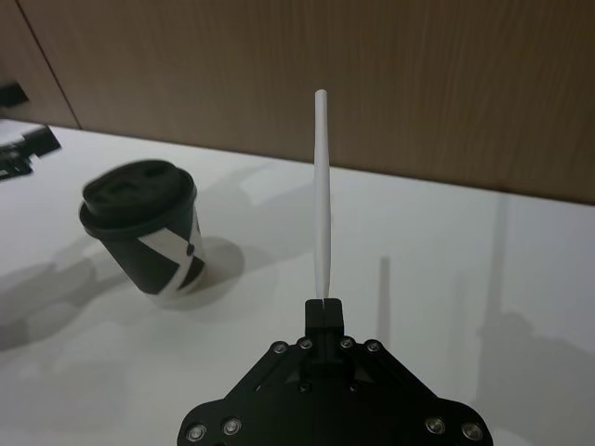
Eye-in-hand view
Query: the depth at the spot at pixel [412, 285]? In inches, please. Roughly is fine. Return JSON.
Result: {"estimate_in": 12}
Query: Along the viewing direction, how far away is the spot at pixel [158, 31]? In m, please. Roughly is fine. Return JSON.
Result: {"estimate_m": 0.45}
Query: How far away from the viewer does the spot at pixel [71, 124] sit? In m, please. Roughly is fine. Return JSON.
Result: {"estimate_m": 0.65}
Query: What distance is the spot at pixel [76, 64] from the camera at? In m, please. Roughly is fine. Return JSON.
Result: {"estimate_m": 0.55}
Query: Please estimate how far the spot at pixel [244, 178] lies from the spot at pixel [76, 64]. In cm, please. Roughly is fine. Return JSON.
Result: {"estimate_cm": 34}
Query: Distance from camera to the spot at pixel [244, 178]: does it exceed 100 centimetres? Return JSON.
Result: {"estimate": false}
